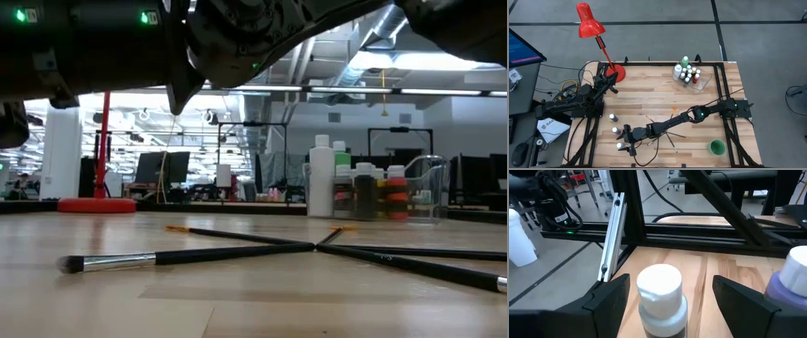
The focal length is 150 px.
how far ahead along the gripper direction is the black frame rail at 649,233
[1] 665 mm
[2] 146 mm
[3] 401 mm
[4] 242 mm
4
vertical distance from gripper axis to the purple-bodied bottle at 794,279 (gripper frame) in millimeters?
8 mm up.
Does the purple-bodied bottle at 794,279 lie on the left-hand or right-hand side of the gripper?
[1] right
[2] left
1
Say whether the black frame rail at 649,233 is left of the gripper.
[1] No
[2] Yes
2
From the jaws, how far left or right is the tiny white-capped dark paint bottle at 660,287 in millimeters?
9 mm to the left.
